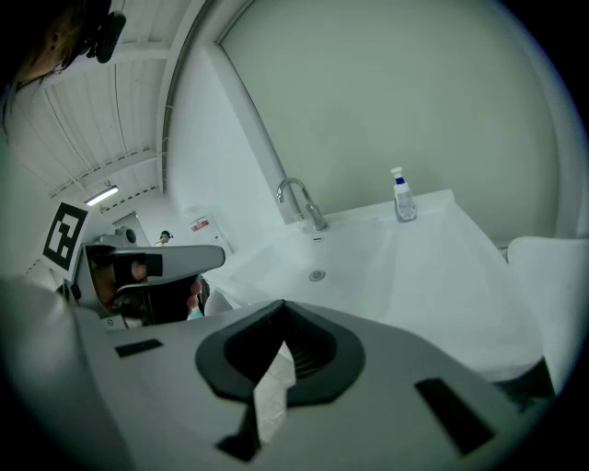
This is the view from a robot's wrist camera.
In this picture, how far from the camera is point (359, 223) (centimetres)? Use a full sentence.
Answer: From the lens, point (359, 223) is about 47.4 centimetres away.
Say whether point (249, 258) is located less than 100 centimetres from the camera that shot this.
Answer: yes
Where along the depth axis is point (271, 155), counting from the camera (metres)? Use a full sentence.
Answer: The estimated depth of point (271, 155) from the camera is 0.790 metres.
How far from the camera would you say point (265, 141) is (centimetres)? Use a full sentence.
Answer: From the lens, point (265, 141) is about 76.8 centimetres away.
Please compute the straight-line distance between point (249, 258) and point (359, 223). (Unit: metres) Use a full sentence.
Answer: Point (249, 258) and point (359, 223) are 0.520 metres apart.
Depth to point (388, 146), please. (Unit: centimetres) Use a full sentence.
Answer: Seen from the camera, point (388, 146) lies at a depth of 44.8 centimetres.
